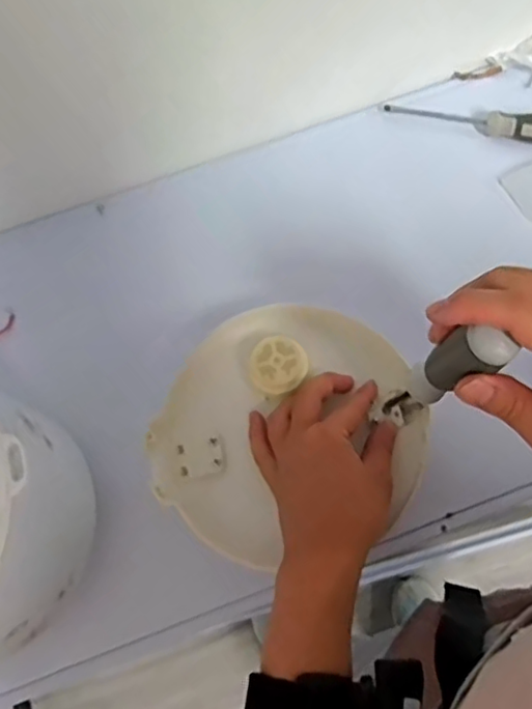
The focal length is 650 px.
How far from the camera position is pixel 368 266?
23.57 inches

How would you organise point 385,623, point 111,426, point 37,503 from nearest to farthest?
point 37,503, point 111,426, point 385,623

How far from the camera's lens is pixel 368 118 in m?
0.640

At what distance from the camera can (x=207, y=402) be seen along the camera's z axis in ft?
1.770

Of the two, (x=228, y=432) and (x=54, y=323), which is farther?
(x=54, y=323)

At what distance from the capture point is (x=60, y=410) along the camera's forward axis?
22.09 inches

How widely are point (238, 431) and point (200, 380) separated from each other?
54mm

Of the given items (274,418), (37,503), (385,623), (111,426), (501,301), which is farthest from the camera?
(385,623)

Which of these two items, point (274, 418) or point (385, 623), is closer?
point (274, 418)

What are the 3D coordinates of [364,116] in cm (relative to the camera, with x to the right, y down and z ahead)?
(9.9, -24.0, 64.3)

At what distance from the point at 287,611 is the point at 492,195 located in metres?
0.426

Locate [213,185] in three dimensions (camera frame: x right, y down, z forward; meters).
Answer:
(-0.051, -0.164, 0.626)

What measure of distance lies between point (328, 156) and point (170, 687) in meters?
1.277

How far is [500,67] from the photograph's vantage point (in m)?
0.649

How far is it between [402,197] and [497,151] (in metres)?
0.109

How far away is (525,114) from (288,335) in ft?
1.066

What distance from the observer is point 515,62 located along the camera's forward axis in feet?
2.097

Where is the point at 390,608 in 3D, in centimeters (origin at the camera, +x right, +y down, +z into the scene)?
(26.8, 54.5, 139.6)

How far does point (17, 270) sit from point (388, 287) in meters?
0.351

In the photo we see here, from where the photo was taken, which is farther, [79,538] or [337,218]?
[337,218]

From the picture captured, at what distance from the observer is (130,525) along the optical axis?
0.547m

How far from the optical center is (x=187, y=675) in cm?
147.7

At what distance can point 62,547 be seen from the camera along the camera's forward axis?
0.479m
